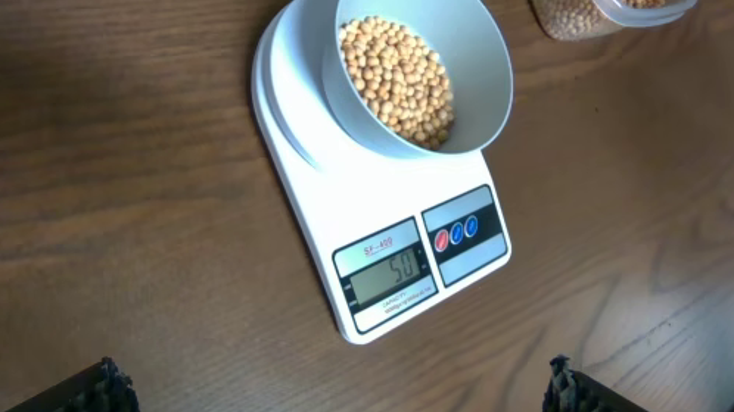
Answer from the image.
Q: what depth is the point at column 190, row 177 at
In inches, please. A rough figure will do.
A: roughly 11 inches
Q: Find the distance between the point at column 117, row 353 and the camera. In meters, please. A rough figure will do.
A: roughly 0.24 meters
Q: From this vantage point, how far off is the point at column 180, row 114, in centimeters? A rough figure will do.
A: roughly 28 centimeters
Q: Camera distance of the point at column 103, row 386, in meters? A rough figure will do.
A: roughly 0.09 meters
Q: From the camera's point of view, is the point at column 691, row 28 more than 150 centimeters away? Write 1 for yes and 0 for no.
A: 0
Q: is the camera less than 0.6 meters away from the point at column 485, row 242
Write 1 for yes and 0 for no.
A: 1
